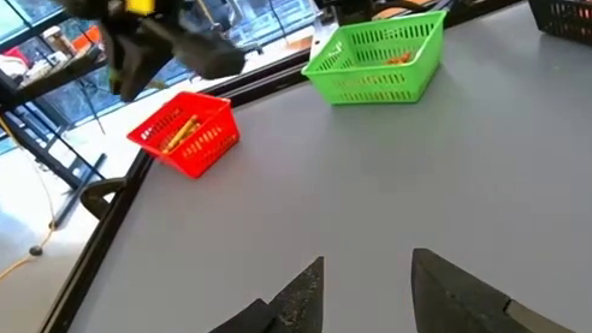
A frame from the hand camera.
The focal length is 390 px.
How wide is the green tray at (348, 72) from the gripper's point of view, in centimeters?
Around 16.2 cm
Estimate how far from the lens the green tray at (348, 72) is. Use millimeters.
Around 453 mm
